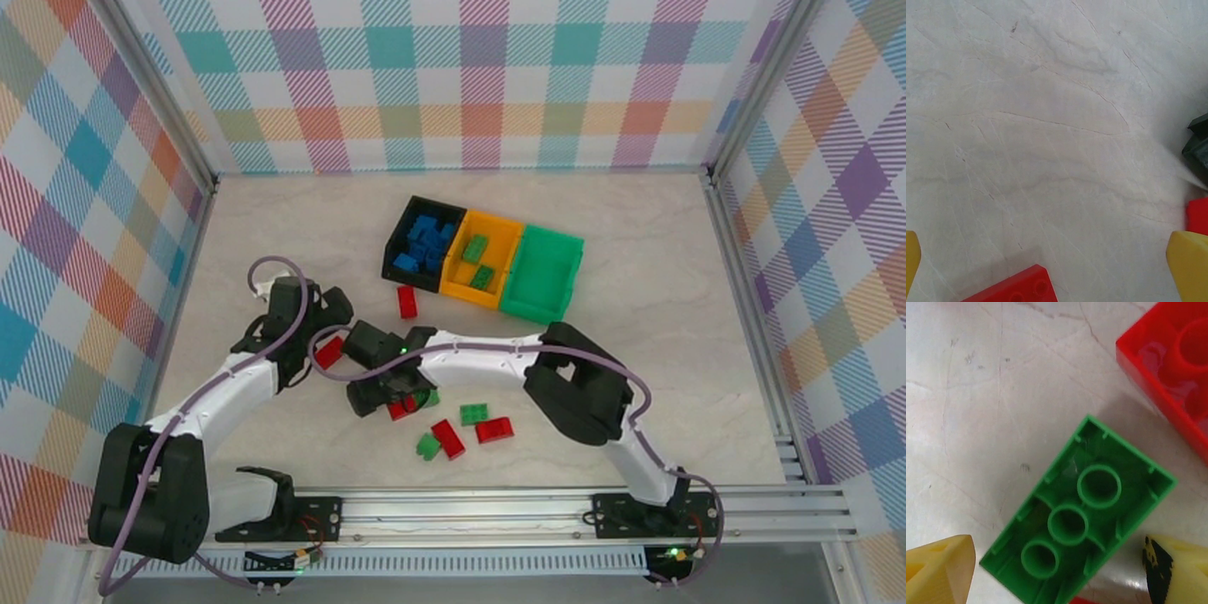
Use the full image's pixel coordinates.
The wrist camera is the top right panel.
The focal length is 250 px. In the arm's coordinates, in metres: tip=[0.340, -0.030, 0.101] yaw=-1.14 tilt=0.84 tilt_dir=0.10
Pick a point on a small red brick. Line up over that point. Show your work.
Small red brick: at (1010, 286)
Going straight down, the gripper lands at: (1000, 241)
Error right in the image ~ 0.004 m
Error up in the image ~ -0.025 m
Image right, in the arm's axes = (cos(yaw), sin(yaw)) = (cos(-1.14), sin(-1.14)) = (0.418, -0.909)
Image up, in the arm's axes = (-sin(yaw), cos(yaw)) = (0.909, 0.418)
Move = error right * image right + error up * image up = 0.004 * (0.418, -0.909) + (-0.025) * (0.909, 0.418) = (-0.021, -0.014) m
New position = tip + move = (0.340, -0.030) + (-0.021, -0.014) = (0.319, -0.044) m
Distance to move = sqrt((-0.021)**2 + (-0.014)**2) = 0.025 m
Lined up to begin with (within 0.02 m)? 0.025 >= 0.02, so no
